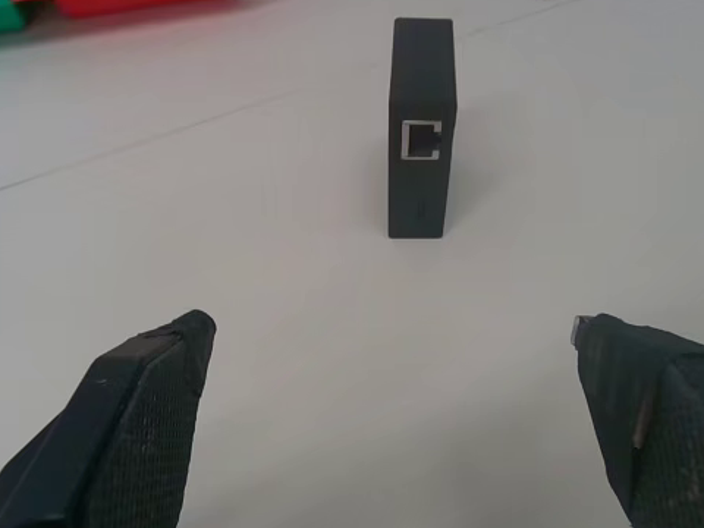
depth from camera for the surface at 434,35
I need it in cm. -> About 19.0 centimetres
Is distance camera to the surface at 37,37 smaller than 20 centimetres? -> No
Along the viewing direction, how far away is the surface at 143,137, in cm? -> About 26.6 centimetres
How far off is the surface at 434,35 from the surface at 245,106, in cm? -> About 11.3 centimetres
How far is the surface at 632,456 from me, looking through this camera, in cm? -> About 7.9 centimetres
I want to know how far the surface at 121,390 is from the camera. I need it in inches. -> About 2.7 inches
